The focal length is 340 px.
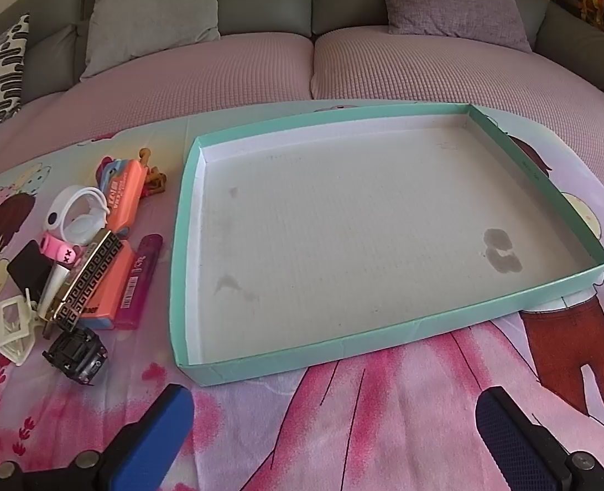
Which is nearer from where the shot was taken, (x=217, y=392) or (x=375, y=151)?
(x=217, y=392)

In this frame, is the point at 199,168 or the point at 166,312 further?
the point at 199,168

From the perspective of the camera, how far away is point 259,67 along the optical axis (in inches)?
21.27

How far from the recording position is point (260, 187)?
288 millimetres

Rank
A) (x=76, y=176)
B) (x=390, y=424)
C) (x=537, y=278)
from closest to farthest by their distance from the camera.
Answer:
(x=390, y=424) < (x=537, y=278) < (x=76, y=176)

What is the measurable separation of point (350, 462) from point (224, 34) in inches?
38.42

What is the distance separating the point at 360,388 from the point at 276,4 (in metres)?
0.982

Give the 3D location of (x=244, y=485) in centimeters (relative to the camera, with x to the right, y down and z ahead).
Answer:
(-3.3, 12.0, 14.0)

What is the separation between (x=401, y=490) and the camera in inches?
5.13

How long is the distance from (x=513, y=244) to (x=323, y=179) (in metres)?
0.163

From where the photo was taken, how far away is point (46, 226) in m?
0.204

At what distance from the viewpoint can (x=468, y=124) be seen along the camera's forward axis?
32.5cm

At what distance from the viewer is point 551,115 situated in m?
0.440

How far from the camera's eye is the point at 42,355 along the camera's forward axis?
200 mm

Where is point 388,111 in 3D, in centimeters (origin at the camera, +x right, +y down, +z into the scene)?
(8.4, -13.8, 32.1)

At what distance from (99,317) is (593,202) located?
44.3cm

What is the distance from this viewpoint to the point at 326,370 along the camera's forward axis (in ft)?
0.593

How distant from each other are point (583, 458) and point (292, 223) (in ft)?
0.753

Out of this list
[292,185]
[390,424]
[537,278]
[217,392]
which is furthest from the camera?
[292,185]

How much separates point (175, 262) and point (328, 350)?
111mm

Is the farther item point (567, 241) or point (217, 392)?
point (567, 241)

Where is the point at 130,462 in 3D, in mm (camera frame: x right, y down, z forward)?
(-45, 52, 65)

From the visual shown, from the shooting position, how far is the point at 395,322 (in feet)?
0.635
